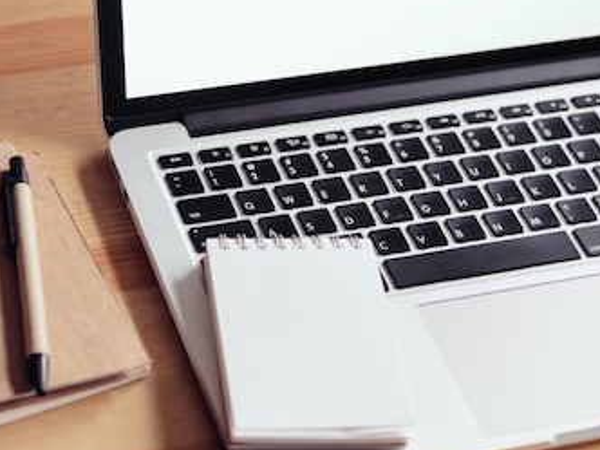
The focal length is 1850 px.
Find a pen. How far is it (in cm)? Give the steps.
Location: (28, 270)
Edges: (13, 158), (44, 394)
Size in the image = sqrt((44 - 13)**2 + (394 - 158)**2) = 238 px
True size ~ 11.7 cm
Depth = focal length * true size / size in the image = 1850 * 11.7 / 238 = 90.9 cm
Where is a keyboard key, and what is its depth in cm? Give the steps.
Location: (479, 259)
Edges: (387, 273), (573, 244)
Size in the image = sqrt((573 - 387)**2 + (273 - 244)**2) = 188 px
True size ~ 9.6 cm
Depth = focal length * true size / size in the image = 1850 * 9.6 / 188 = 94.5 cm
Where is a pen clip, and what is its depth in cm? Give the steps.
Location: (9, 199)
Edges: (11, 253), (15, 156)
Size in the image = sqrt((15 - 11)**2 + (253 - 156)**2) = 97 px
True size ~ 5.0 cm
Depth = focal length * true size / size in the image = 1850 * 5.0 / 97 = 95.4 cm
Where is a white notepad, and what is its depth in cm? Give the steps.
Location: (306, 344)
Edges: (250, 239), (360, 447)
Size in the image = sqrt((360 - 250)**2 + (447 - 239)**2) = 235 px
True size ~ 11.2 cm
Depth = focal length * true size / size in the image = 1850 * 11.2 / 235 = 88.2 cm
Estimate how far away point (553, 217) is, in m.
0.96
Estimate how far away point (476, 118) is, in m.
1.00
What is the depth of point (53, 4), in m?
1.10
